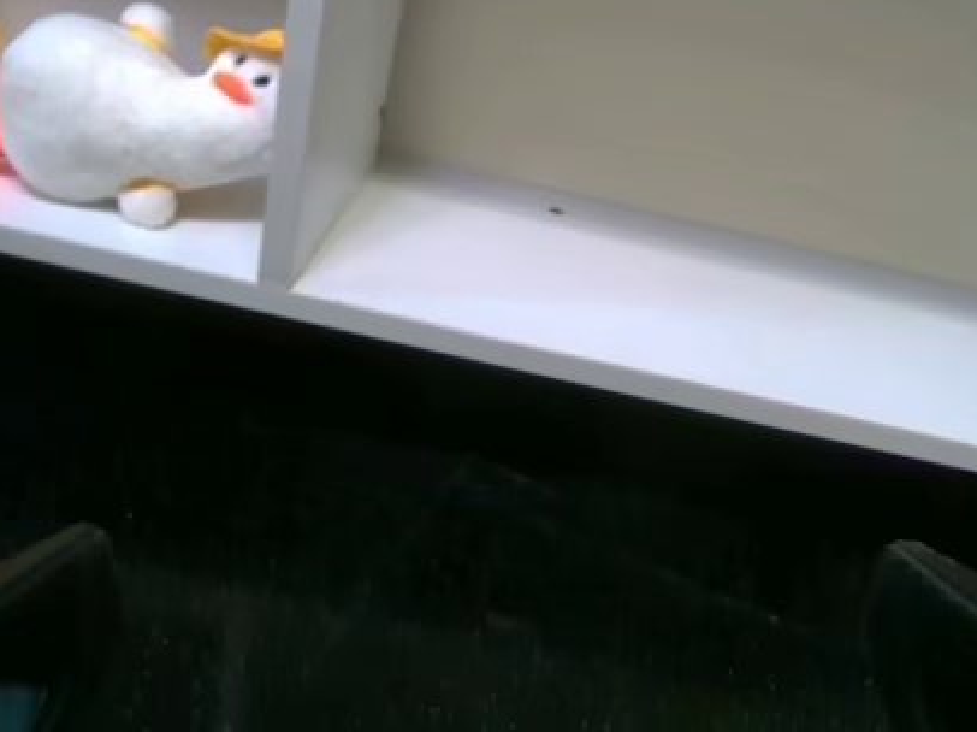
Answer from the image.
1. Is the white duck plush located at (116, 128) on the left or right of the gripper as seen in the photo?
left
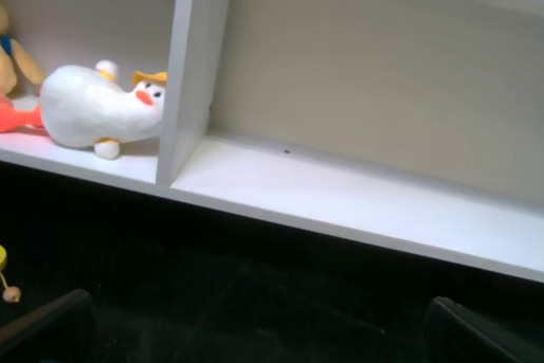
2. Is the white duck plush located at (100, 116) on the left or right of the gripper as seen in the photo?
left
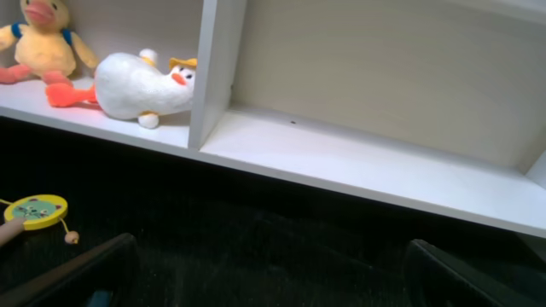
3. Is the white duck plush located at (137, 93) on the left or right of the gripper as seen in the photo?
left
